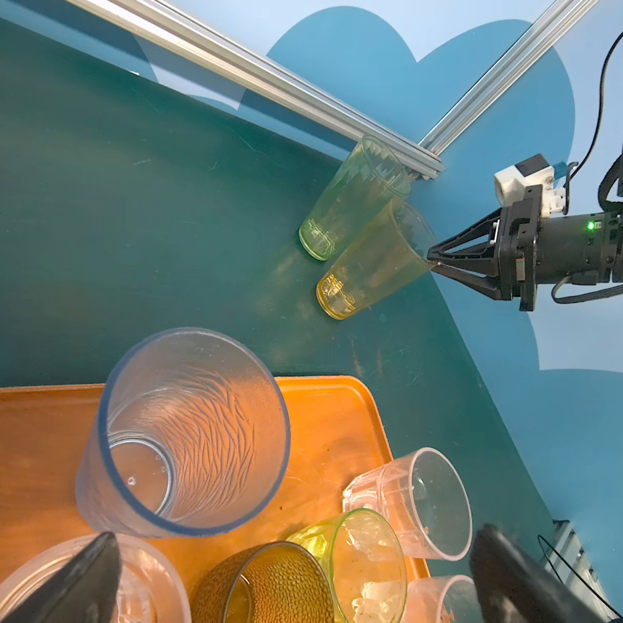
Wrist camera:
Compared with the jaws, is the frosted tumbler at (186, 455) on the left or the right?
Left

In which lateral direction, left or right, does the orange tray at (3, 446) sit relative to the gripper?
Left

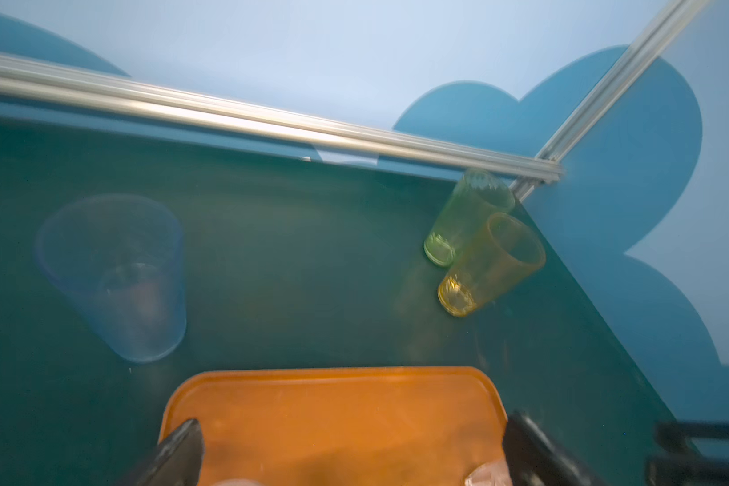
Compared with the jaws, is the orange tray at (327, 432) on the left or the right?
Left

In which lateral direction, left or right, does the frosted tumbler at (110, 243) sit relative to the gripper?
Left

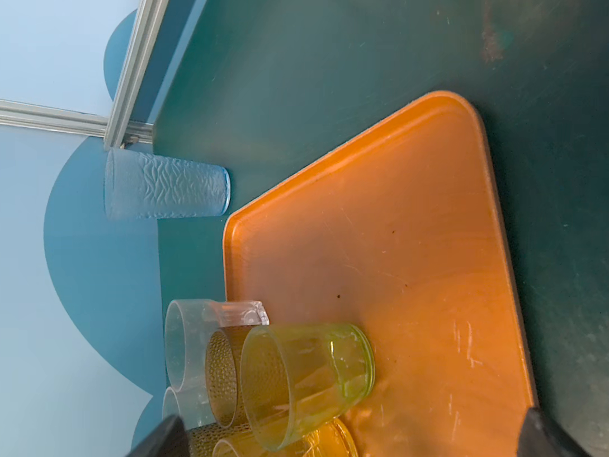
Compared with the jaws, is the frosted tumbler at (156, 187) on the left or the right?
Left

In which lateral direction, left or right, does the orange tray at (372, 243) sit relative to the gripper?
Right

